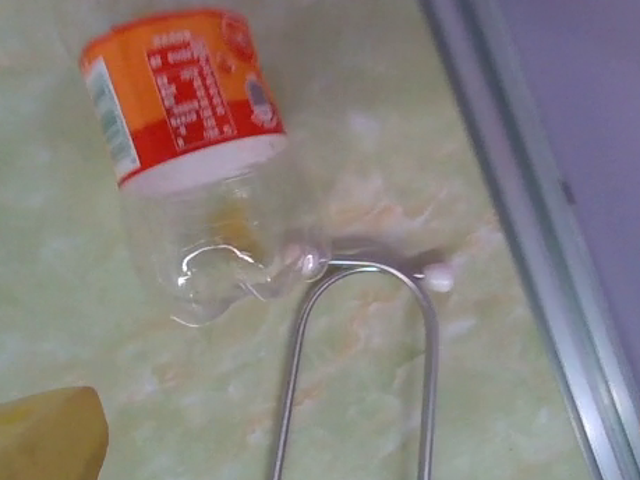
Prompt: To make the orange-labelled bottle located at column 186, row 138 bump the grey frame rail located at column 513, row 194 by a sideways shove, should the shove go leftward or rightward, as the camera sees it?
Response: rightward

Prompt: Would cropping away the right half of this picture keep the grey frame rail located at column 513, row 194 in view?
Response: no

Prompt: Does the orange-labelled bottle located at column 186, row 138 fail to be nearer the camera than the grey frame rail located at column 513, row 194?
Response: no

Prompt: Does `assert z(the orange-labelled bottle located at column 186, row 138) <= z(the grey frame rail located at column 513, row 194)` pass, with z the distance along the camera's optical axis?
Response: yes

